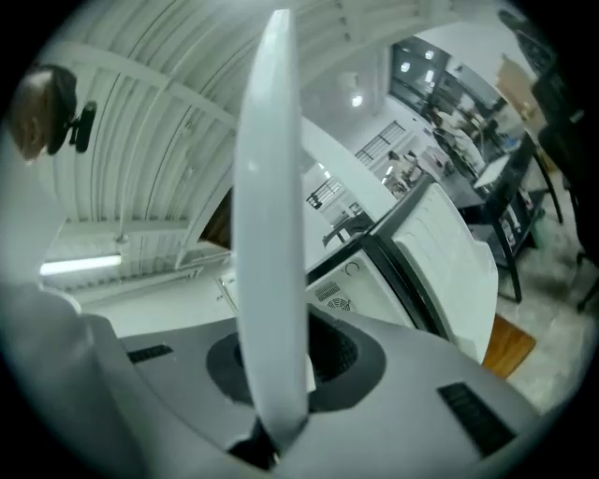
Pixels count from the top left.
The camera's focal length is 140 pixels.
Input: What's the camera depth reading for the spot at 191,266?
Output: Roughly 2.60 m.
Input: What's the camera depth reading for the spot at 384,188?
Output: Roughly 0.90 m.
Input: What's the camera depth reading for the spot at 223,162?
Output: Roughly 1.51 m.
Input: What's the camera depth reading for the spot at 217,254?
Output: Roughly 3.13 m.
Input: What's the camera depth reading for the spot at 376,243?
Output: Roughly 0.20 m.
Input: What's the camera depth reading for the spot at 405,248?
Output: Roughly 0.19 m.
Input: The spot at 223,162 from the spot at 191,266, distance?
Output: Roughly 2.35 m.
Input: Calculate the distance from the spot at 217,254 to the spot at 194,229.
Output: Roughly 1.34 m.
